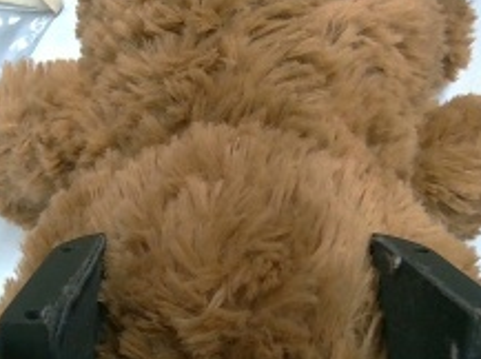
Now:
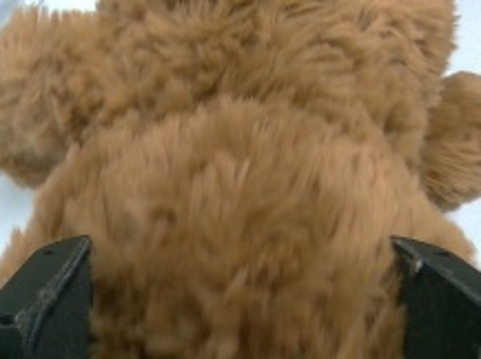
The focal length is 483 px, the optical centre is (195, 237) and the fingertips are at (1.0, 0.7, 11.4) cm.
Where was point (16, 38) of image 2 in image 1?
[7, 92]
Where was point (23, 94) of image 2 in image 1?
[14, 144]
